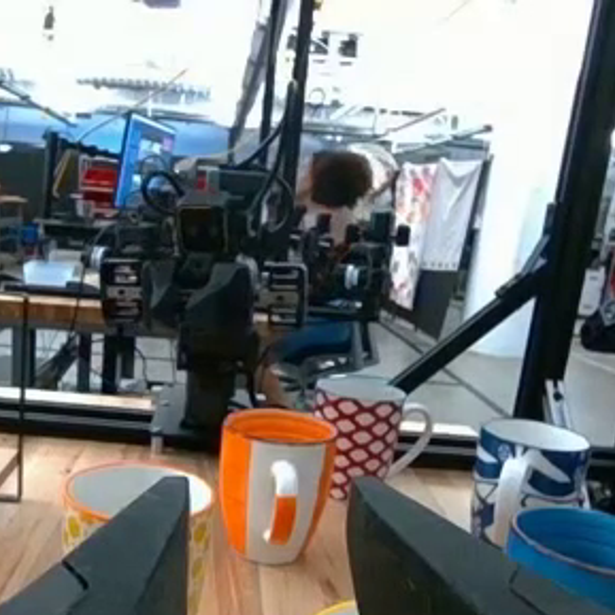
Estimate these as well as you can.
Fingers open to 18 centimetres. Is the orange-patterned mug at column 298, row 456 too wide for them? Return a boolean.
false
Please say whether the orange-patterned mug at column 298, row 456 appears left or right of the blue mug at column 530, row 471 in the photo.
left
